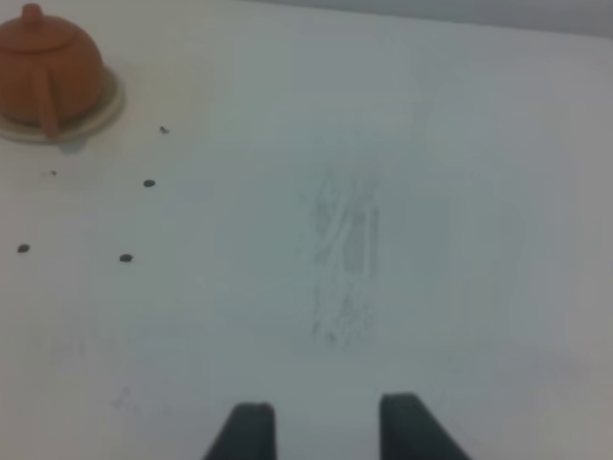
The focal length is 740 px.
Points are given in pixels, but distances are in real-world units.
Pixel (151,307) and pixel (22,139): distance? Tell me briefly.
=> My estimate is 0.180 m.
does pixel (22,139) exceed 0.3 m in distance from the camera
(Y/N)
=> Y
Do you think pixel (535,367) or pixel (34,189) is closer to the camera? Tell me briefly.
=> The nearer one is pixel (535,367).
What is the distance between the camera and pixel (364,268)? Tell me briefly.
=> Close to 0.469 m.
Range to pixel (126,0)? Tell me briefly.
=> Its depth is about 0.672 m.
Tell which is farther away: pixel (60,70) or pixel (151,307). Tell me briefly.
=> It would be pixel (60,70).
